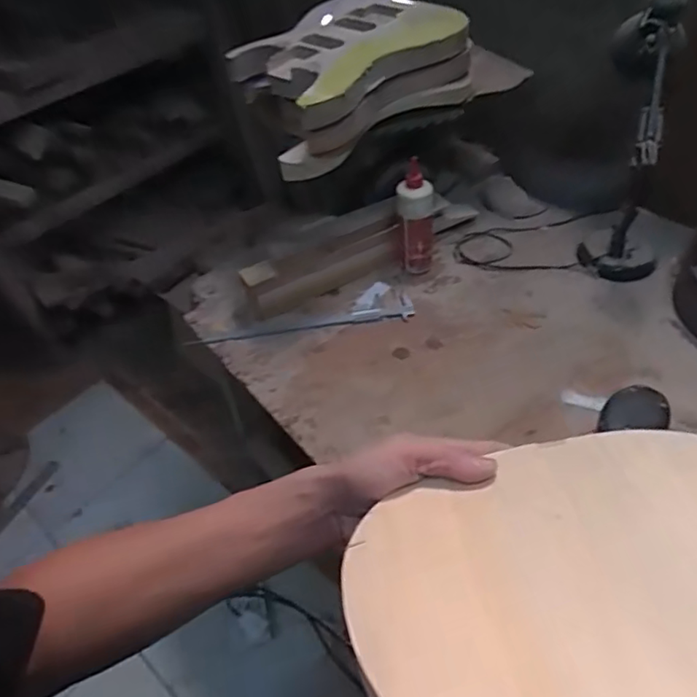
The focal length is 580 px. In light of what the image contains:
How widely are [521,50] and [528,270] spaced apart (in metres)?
0.64

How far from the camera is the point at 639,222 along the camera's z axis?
1070 mm

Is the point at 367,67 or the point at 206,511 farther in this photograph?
the point at 367,67

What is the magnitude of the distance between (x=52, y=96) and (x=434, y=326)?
112.4 cm

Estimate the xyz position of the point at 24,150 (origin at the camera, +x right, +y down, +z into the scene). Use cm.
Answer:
(-84.7, -52.1, 151.0)

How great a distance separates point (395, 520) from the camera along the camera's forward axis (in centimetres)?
38.9

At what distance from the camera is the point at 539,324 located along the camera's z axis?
1005 mm

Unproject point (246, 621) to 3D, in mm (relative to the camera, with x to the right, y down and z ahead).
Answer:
(-230, 618, 1372)

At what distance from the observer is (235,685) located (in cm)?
129.3

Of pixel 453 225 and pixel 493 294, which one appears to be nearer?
pixel 493 294

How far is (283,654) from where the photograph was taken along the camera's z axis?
1.33 meters

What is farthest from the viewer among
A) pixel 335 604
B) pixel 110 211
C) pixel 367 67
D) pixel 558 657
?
pixel 110 211

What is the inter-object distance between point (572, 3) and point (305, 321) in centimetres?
97.1

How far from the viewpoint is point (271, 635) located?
136.1 cm

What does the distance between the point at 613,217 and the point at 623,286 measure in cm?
17.9

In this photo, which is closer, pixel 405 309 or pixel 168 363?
pixel 405 309

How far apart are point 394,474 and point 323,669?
3.525ft

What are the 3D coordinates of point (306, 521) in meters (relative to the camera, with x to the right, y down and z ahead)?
(-0.029, 0.123, 0.423)

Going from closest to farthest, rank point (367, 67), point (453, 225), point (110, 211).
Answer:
point (367, 67) → point (453, 225) → point (110, 211)

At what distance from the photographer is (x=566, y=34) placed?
1.31 metres

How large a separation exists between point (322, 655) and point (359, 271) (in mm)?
848

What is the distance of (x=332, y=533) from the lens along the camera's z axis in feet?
1.40

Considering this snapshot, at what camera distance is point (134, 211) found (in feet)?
6.39
